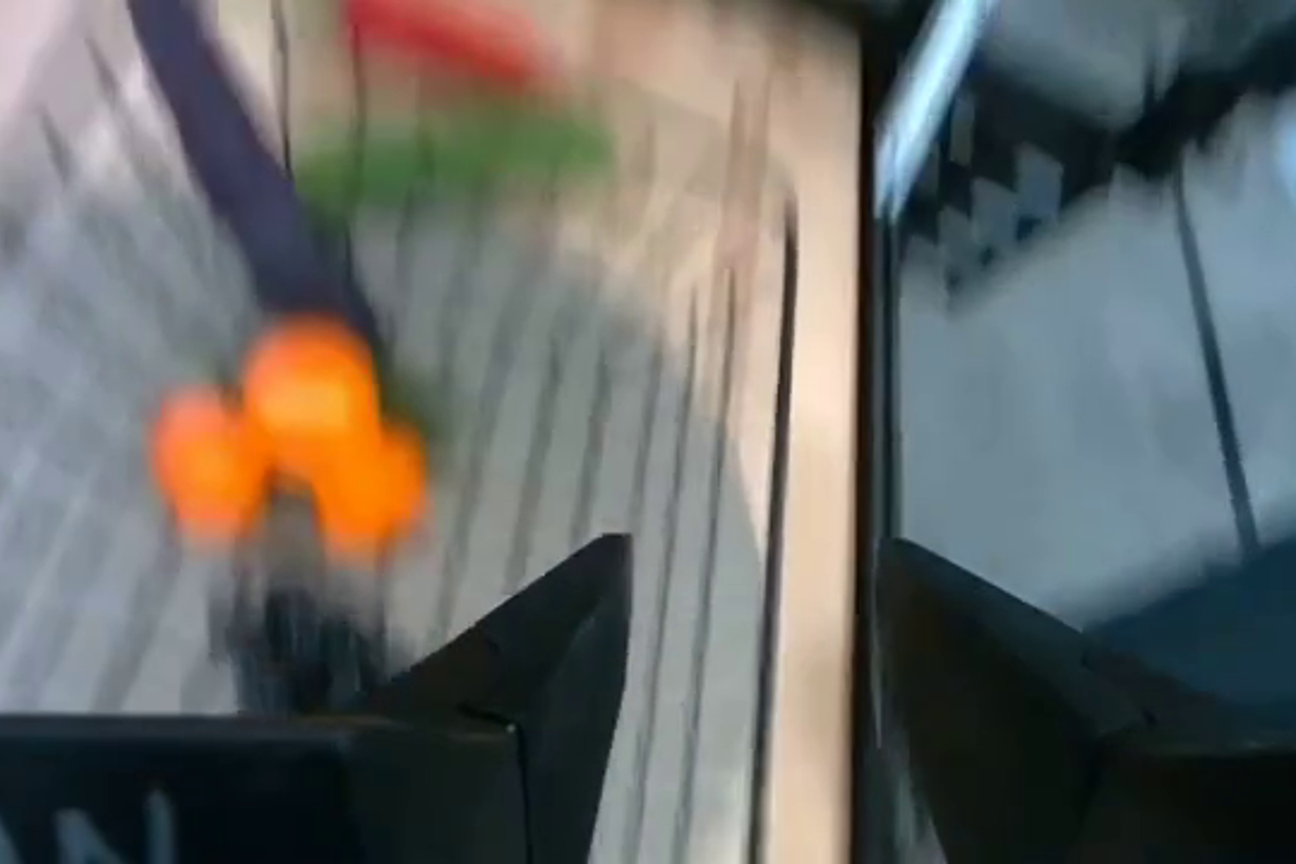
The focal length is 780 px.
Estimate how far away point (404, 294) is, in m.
0.369
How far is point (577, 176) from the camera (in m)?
0.420
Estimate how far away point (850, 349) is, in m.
0.485
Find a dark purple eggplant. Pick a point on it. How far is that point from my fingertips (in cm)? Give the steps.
Where the fingertips would meet: at (758, 575), depth: about 11.0 cm
Dark purple eggplant: at (303, 277), depth: about 28.5 cm
Ahead = object depth - fingertip depth = 28.5 - 11.0 = 17.5 cm
Right of the fingertips: about -15.1 cm
Down from the fingertips: about -7.9 cm
Total distance = sqrt(ahead^2 + right^2 + down^2) = sqrt(17.5^2 + (-15.1)^2 + (-7.9)^2) = 24.4 cm
